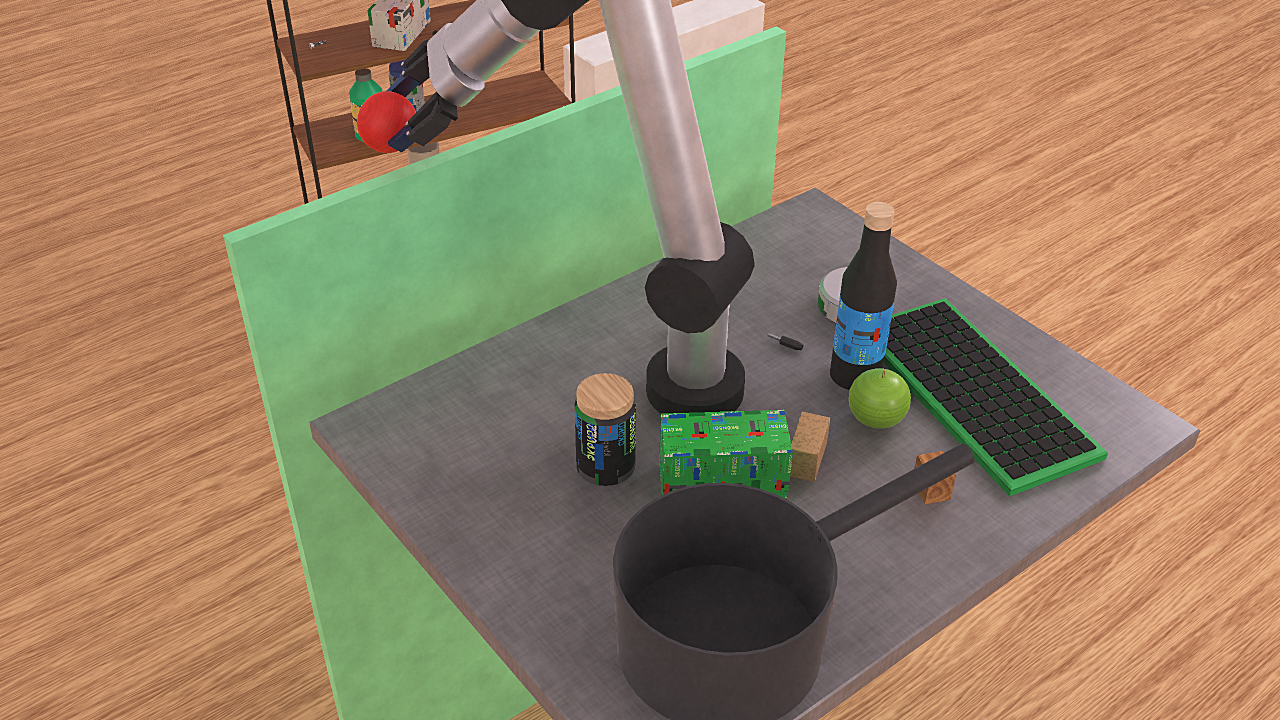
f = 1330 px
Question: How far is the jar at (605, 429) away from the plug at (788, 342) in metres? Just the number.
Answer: 0.33

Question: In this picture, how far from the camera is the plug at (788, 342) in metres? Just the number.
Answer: 1.58

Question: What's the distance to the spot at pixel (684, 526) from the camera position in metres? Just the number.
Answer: 1.28

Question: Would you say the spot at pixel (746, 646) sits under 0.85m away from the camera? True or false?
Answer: False

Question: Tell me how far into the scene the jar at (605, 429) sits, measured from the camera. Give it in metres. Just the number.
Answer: 1.35

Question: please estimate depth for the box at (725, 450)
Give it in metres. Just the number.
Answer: 1.35

